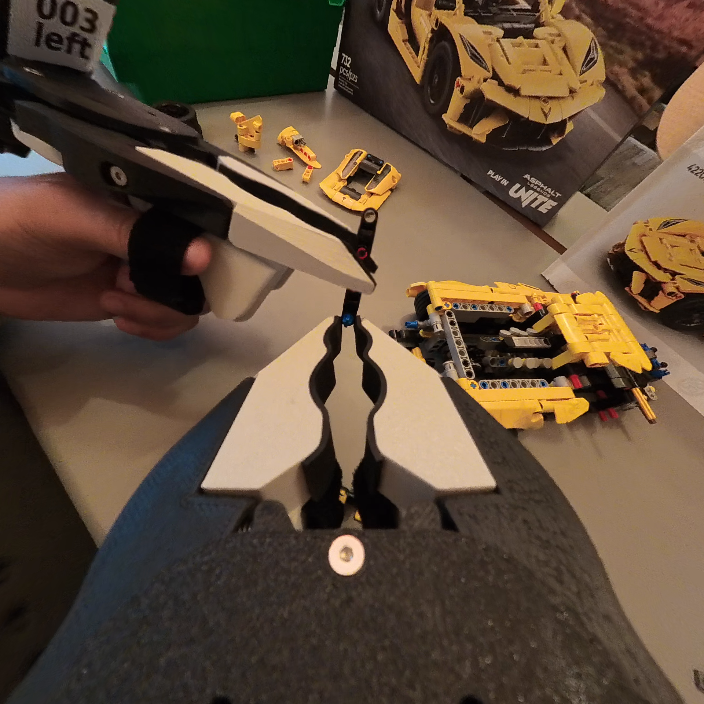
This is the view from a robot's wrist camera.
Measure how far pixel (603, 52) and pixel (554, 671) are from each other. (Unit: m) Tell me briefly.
A string stretched from pixel (603, 52) to pixel (554, 671) would measure 0.447 meters.
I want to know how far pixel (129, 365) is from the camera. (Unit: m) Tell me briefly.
Relative to the camera, pixel (129, 365) sits at a depth of 0.202 meters.
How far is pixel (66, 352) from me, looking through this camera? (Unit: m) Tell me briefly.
The camera sees pixel (66, 352) at a depth of 0.197 meters.
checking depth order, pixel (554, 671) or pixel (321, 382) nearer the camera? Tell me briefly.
Between pixel (554, 671) and pixel (321, 382), the one closer to the camera is pixel (554, 671).
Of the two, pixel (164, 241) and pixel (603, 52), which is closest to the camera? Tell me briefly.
From the camera's viewpoint, the closer of pixel (164, 241) and pixel (603, 52) is pixel (164, 241).
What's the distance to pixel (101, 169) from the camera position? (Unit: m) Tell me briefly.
The estimated depth of pixel (101, 169) from the camera is 0.099 meters.
